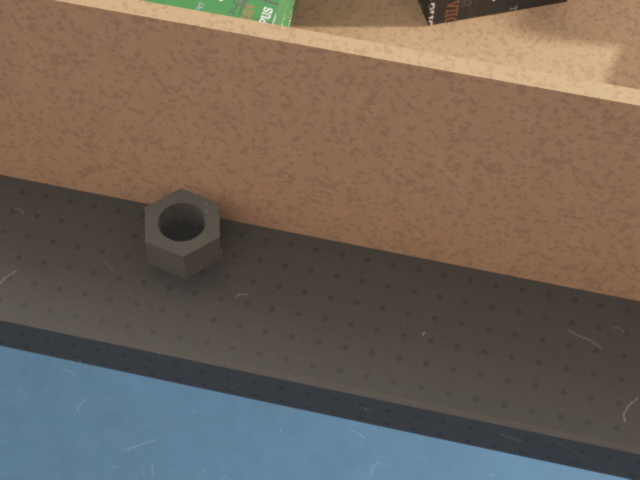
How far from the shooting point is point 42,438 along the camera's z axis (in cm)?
132.2

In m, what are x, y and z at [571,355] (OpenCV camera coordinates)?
(0.106, 0.049, 0.527)

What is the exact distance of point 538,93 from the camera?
0.456 metres

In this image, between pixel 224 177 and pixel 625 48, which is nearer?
pixel 224 177

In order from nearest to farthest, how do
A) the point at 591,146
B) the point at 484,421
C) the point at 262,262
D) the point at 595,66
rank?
the point at 591,146, the point at 484,421, the point at 262,262, the point at 595,66

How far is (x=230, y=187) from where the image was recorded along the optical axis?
0.545 m

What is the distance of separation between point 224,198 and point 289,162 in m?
0.045

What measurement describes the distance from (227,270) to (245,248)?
1.4 cm

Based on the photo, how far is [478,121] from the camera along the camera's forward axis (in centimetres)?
47.5

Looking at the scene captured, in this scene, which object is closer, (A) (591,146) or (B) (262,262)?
(A) (591,146)

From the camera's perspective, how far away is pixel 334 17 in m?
0.636

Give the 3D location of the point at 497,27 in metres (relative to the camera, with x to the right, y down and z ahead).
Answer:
(0.090, -0.108, 0.634)

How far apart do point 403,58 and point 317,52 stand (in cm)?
3.2

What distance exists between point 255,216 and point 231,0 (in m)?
0.095

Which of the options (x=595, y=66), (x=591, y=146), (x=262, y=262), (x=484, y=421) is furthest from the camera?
(x=595, y=66)

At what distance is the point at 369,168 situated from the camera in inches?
20.18

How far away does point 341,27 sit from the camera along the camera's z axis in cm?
63.2

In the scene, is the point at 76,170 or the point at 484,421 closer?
the point at 484,421

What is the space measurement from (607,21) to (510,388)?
8.71 inches

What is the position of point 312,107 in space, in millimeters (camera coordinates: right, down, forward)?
(-3, -52, 490)

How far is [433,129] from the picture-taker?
484 mm

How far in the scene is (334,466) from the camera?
1310 mm

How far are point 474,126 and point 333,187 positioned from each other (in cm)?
7.6
